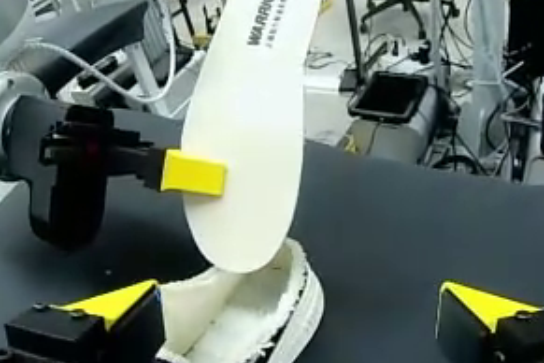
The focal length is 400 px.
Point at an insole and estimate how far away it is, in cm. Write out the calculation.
Location: (243, 122)
Edges: (192, 98), (302, 112)
Size in the image = √((302 - 192)² + (112 - 98)²) = 111 px
Real size ≈ 7.7 cm
Distance from the camera = focal length × real size / size in the image = 400 × 7.7 / 111 = 27.7 cm
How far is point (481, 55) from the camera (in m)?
1.022
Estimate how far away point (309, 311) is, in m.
0.281
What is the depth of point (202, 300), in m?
0.274
